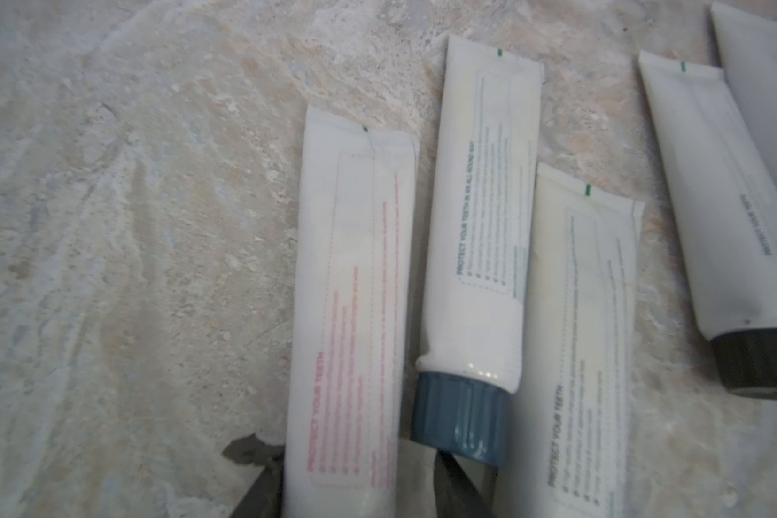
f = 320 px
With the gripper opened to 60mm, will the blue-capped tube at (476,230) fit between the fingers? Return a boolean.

True

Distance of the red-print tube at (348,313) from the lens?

Around 91mm.

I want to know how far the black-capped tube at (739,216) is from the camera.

Around 126mm.

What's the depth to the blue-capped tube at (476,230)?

Around 109mm.

